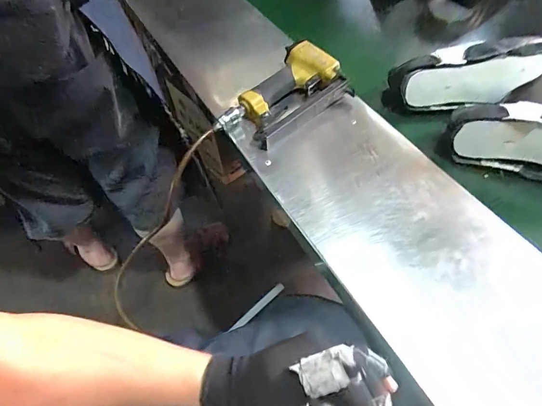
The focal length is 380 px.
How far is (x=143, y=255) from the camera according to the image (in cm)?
113.3

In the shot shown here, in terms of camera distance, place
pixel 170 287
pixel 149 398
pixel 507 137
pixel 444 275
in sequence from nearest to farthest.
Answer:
pixel 149 398 < pixel 444 275 < pixel 507 137 < pixel 170 287

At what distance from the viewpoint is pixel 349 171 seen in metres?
0.551

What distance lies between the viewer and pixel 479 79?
0.624 m

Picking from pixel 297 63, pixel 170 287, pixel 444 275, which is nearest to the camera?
pixel 444 275

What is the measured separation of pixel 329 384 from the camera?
0.264 metres

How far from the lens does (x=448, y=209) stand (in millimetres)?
504

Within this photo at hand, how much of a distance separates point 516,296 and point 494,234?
78 mm

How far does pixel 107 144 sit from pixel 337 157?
0.470 m

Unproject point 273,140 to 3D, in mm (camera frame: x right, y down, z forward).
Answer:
(4, -94, 578)

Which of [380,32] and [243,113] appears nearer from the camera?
[243,113]

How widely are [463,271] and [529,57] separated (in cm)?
40.3

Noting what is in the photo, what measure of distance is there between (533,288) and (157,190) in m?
0.717

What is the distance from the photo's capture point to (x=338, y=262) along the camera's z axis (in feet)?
1.564

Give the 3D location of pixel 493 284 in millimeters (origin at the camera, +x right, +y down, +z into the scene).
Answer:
(255, 93, 439)

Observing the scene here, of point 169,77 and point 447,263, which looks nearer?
point 447,263

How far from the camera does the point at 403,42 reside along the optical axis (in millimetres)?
948

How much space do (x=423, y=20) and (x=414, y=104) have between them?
399 millimetres

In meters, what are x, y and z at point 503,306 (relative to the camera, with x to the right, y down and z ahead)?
(0.262, 0.116, 0.429)

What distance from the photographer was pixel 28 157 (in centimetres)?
74.4

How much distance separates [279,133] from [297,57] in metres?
0.155

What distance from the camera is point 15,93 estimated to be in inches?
24.01

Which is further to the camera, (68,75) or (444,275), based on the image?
(68,75)
